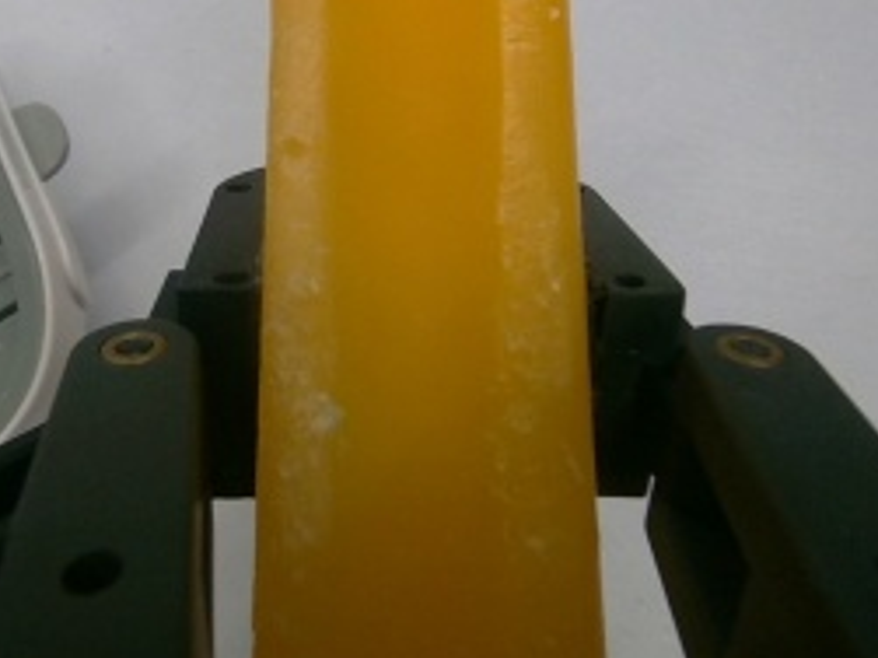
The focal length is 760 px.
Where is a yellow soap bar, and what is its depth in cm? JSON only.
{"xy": [425, 449], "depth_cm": 7.1}
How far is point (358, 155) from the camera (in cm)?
7.6
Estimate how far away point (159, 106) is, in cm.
22.6
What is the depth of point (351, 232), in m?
0.07
